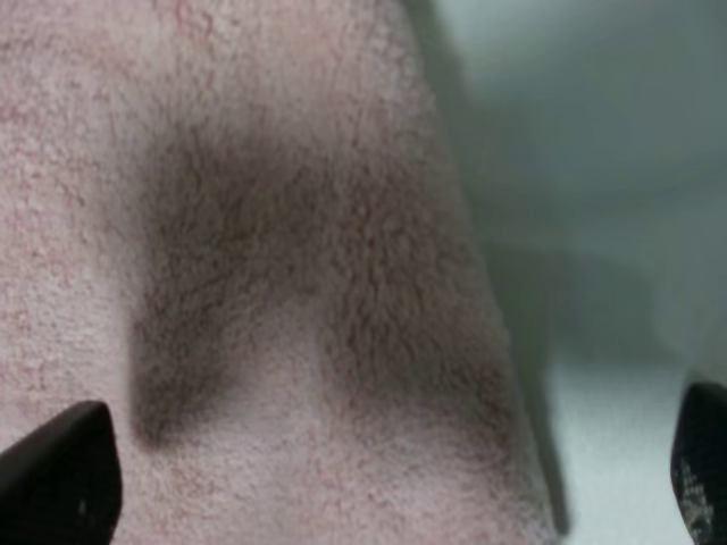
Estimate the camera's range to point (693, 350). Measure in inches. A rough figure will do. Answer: approximately 5 in
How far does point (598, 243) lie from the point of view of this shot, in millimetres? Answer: approximately 119 mm
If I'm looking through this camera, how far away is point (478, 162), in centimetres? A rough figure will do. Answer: approximately 12 cm
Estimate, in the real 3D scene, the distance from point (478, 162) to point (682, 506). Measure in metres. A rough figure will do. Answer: approximately 0.07 m
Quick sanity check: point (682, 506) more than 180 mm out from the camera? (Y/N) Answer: N
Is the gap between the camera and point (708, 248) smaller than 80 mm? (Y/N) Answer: N
